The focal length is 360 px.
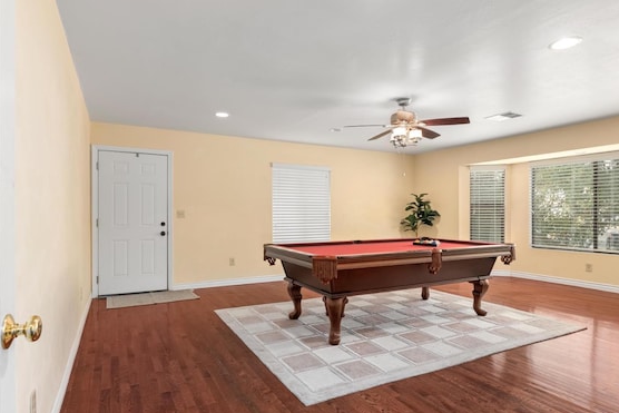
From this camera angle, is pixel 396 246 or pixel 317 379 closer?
pixel 317 379

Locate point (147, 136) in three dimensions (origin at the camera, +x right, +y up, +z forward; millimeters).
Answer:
(-2432, 1050, 5270)

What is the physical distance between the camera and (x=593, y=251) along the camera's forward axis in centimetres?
575

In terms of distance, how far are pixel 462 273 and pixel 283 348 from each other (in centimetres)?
222

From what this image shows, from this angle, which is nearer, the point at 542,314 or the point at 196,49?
the point at 196,49

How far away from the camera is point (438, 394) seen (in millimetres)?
2399

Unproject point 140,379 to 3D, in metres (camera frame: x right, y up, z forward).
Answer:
(-1.24, -1.26, 2.55)

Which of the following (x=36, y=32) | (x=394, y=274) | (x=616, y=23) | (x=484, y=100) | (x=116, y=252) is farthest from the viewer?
(x=116, y=252)

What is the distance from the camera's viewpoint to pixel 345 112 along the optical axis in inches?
183

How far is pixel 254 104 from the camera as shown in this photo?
422cm

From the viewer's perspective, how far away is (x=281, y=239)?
6.43 meters

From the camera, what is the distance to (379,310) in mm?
4409

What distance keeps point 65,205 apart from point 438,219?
667 cm

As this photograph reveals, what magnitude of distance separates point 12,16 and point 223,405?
7.26 ft

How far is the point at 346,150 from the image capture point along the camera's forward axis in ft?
23.5

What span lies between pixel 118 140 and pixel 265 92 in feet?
8.55

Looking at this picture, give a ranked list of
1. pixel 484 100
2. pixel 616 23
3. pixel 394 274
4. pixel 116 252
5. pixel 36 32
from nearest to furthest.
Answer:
pixel 36 32 < pixel 616 23 < pixel 394 274 < pixel 484 100 < pixel 116 252

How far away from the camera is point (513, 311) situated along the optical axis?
4.38m

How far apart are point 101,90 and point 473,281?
4626mm

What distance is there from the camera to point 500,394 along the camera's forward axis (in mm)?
2391

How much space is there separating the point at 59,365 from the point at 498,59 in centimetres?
405

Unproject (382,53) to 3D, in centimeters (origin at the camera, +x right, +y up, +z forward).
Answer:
(60, 125, 295)

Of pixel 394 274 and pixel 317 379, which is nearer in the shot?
pixel 317 379
